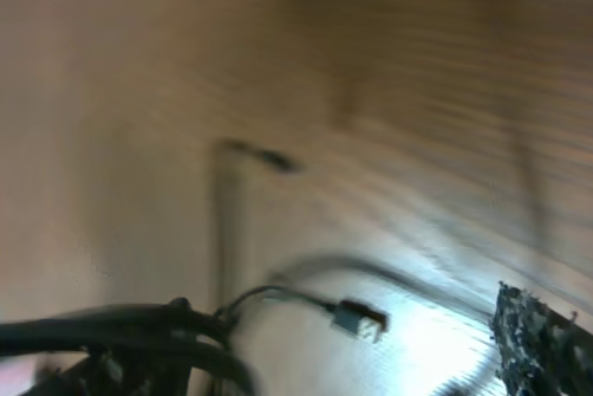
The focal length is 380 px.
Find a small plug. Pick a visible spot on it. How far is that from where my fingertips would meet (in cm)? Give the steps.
Where the fingertips would meet: at (334, 334), depth: about 9.5 cm
Small plug: at (358, 319), depth: about 24.8 cm
Ahead = object depth - fingertip depth = 24.8 - 9.5 = 15.3 cm
Right of the fingertips: about 1.5 cm
Down from the fingertips: about 4.7 cm
Distance = sqrt(ahead^2 + right^2 + down^2) = sqrt(15.3^2 + 1.5^2 + 4.7^2) = 16.1 cm
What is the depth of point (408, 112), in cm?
21.3
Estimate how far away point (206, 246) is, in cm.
32.9
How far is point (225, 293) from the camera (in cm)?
32.2
